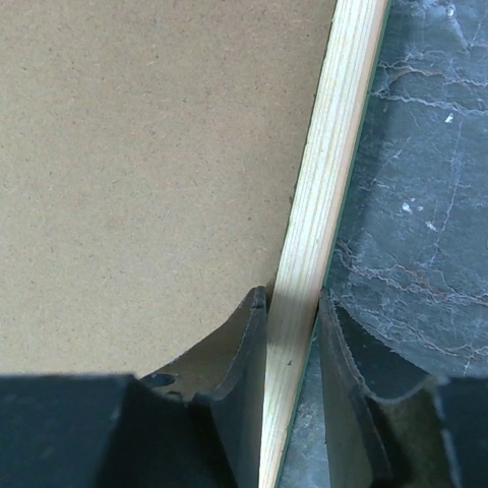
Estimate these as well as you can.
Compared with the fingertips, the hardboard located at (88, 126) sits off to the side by 3.0 inches to the left.
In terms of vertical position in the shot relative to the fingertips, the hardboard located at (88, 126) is further up.
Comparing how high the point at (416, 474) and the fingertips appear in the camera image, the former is lower.
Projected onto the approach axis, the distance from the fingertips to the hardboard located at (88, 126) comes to 2.1 inches.
